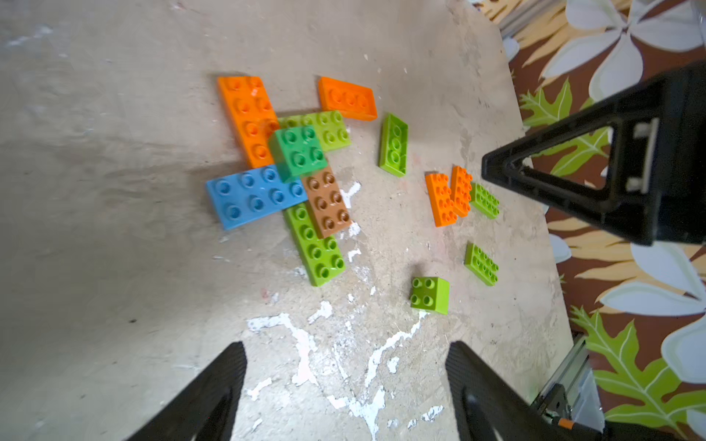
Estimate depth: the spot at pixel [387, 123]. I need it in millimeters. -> 278
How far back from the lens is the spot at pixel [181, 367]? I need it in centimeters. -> 14.8
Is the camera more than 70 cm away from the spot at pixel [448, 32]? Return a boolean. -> False
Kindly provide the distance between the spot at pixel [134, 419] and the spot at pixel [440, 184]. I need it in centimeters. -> 33.2
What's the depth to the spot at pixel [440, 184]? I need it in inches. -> 12.7
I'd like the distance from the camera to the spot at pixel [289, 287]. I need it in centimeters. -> 19.4
